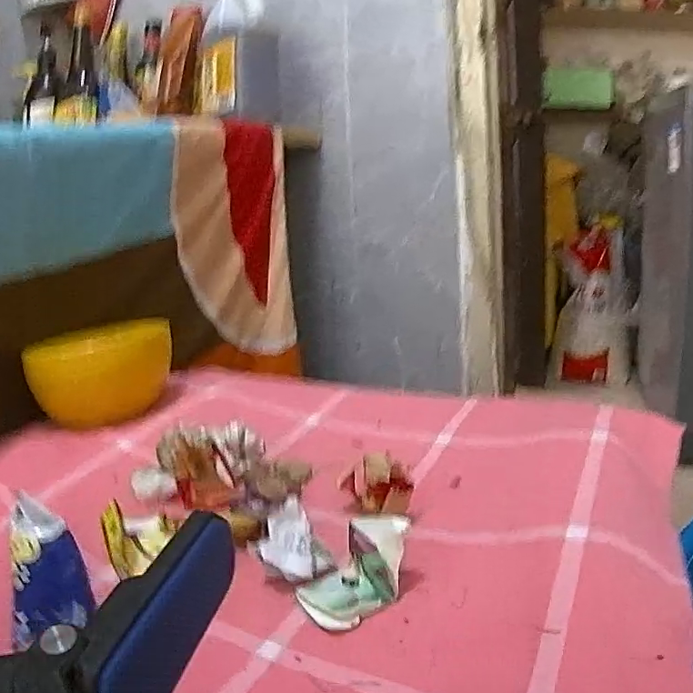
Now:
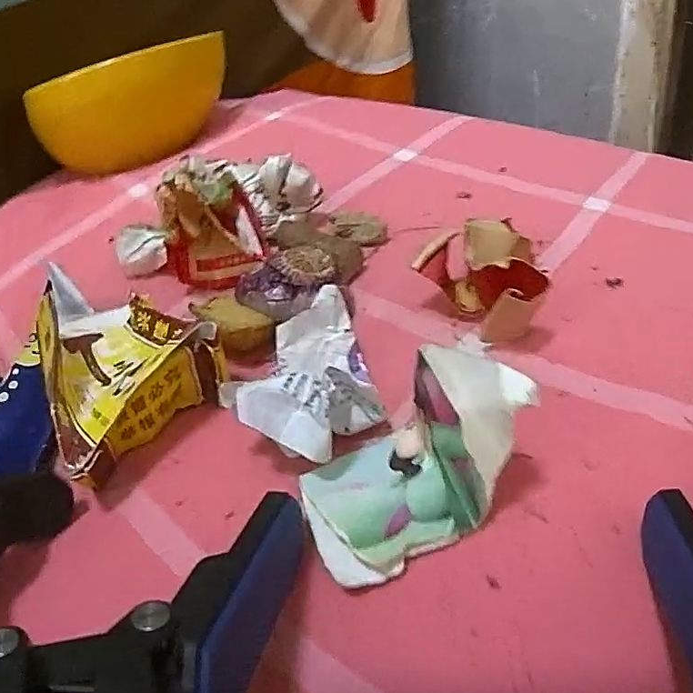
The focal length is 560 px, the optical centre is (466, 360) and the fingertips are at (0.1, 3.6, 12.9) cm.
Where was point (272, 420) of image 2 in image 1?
[279, 559]
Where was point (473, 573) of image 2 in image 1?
[395, 619]
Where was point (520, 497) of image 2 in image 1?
[414, 586]
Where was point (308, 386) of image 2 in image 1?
[296, 540]
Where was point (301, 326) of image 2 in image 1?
[280, 518]
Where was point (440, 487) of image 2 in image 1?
[370, 588]
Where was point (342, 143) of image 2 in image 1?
[266, 412]
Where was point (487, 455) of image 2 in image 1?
[393, 561]
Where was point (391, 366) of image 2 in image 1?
[333, 540]
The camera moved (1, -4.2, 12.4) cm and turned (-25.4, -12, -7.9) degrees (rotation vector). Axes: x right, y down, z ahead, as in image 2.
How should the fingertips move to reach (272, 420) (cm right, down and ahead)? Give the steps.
In image 1: (279, 559)
Lens distortion: too large to triangulate
Estimated depth ≈ 12.2 cm
Right of the camera ≈ -4.4 cm
Down from the camera ≈ 1.4 cm
Offset = (right, down, depth) - fingertips = (-4.4, 1.4, 12.2) - (0.1, 3.6, 12.9) = (-4.5, -2.2, -0.7) cm
Would closing now pinch that exact spot? no
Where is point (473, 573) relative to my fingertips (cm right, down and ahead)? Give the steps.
In image 1: (395, 619)
Lens distortion: too large to triangulate
Estimated depth ≈ 11.3 cm
Right of the camera ≈ 0.1 cm
Down from the camera ≈ 4.5 cm
Offset = (right, down, depth) - fingertips = (0.1, 4.5, 11.3) - (0.1, 3.6, 12.9) = (0.0, 0.9, -1.6) cm
Would closing now pinch that exact spot? yes
